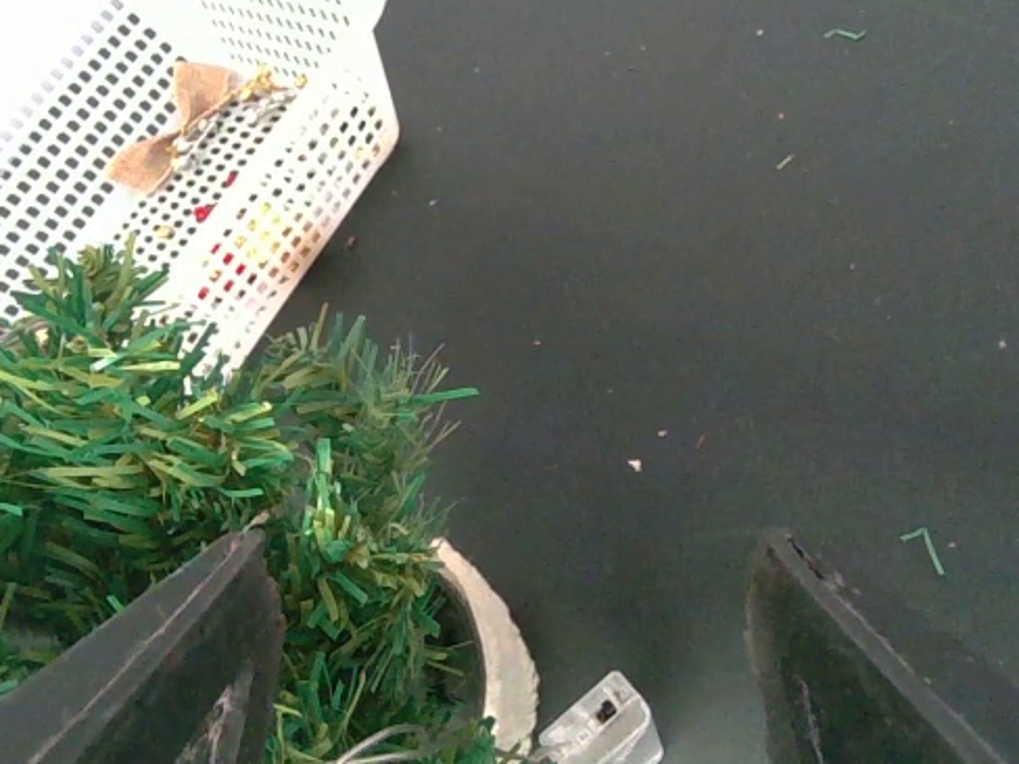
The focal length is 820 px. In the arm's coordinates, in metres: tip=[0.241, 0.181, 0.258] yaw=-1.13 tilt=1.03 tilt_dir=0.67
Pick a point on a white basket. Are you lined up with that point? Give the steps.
White basket: pixel (278, 170)
Where the gripper would land if it went straight down: (759, 708)
Error right in the picture ≈ -0.184 m
Error up in the picture ≈ 0.236 m
Picture right, in the arm's axes = (cos(yaw), sin(yaw)) = (cos(-1.13), sin(-1.13)) = (0.427, -0.904)
Picture up, in the arm's axes = (-sin(yaw), cos(yaw)) = (0.904, 0.427)
Move = error right × picture right + error up × picture up = -0.184 × (0.427, -0.904) + 0.236 × (0.904, 0.427) = (0.135, 0.267) m
Target = tip + move = (0.241, 0.181) + (0.135, 0.267) = (0.376, 0.448) m
Length of the move = √(0.135² + 0.267²) = 0.299 m
Lined up (within 0.02 m)? 0.299 ≥ 0.02, so no
